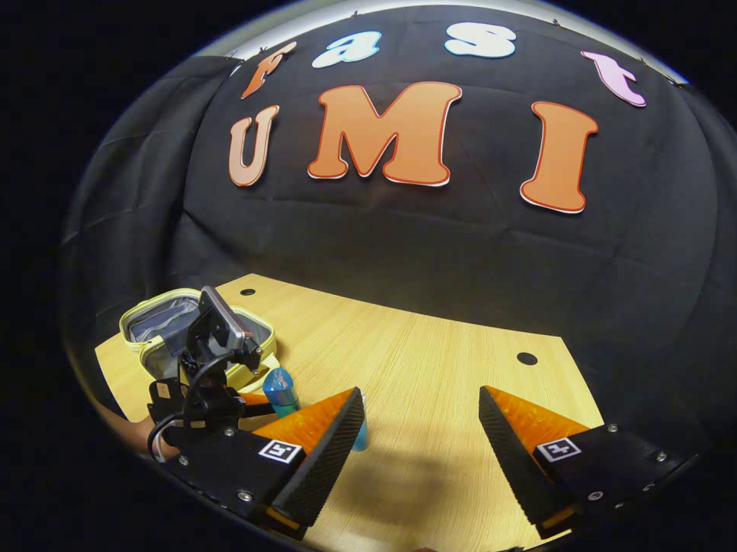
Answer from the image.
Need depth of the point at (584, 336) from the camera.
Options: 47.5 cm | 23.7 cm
47.5 cm
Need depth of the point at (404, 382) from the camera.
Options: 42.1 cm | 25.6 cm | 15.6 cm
42.1 cm
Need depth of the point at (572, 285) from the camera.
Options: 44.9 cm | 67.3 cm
44.9 cm
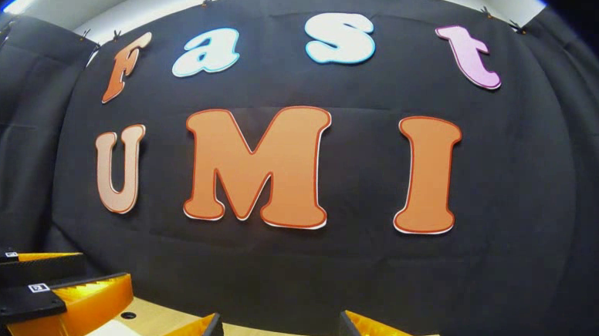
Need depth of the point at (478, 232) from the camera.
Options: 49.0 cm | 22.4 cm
49.0 cm
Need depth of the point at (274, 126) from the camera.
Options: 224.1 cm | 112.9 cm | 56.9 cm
56.9 cm
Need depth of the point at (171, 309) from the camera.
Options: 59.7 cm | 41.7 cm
59.7 cm
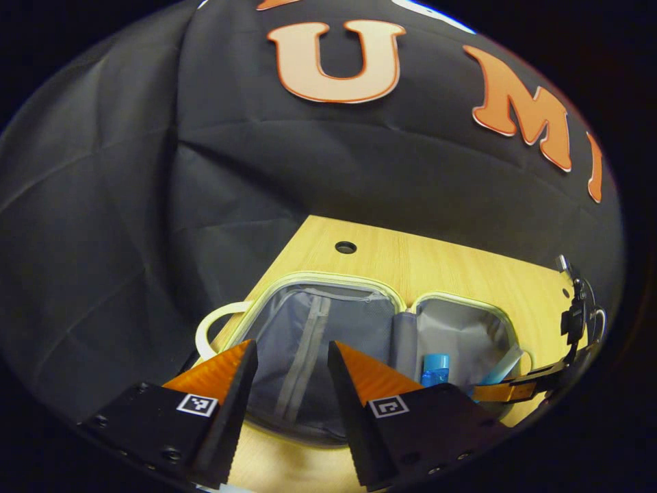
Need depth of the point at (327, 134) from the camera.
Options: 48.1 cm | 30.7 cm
48.1 cm
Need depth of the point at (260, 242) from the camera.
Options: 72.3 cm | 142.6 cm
72.3 cm
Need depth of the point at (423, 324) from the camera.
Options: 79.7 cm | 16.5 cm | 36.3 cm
36.3 cm
